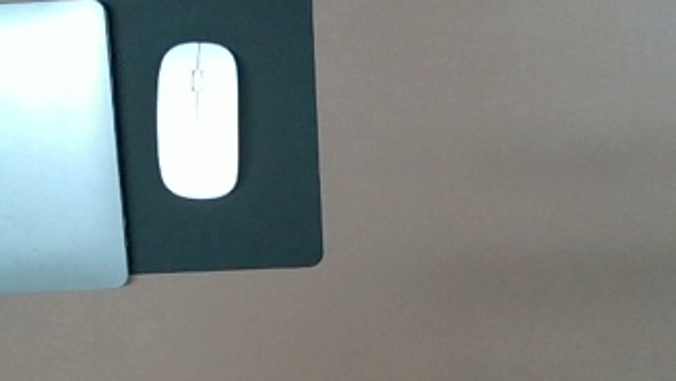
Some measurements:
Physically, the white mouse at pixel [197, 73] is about 11 cm in length.
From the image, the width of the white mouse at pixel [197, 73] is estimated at 6 cm.
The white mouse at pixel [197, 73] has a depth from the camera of 58 cm.
